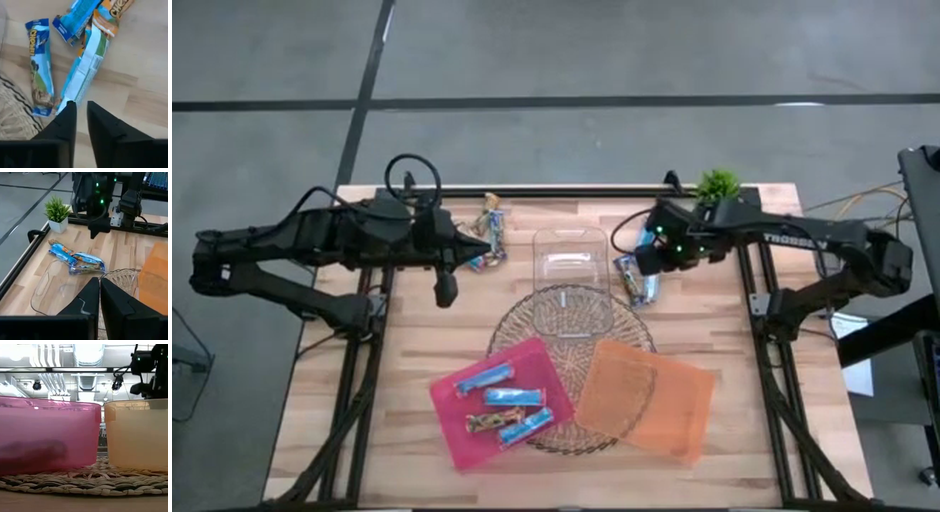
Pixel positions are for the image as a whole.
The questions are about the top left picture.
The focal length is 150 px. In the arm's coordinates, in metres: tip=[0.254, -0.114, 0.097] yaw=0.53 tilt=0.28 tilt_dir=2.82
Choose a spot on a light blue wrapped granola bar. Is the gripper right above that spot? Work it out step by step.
Light blue wrapped granola bar: at (39, 65)
Spot straight below the gripper: (92, 85)
Gap right in the picture ≈ -0.066 m
Gap up in the picture ≈ 0.027 m
Picture right, in the arm's axes = (cos(yaw), sin(yaw)) = (cos(0.53), sin(0.53)) = (0.863, 0.506)
Picture up, in the arm's axes = (-sin(yaw), cos(yaw)) = (-0.506, 0.863)
Move = gap right · picture right + gap up · picture up = -0.066 · (0.863, 0.506) + 0.027 · (-0.506, 0.863) = (-0.071, -0.010) m
Target = tip + move = (0.254, -0.114) + (-0.071, -0.010) = (0.183, -0.124) m
Distance to move = √((-0.071)² + (-0.010)²) = 0.072 m
Lined up (within 0.02 m)? 0.072 ≥ 0.02, so no
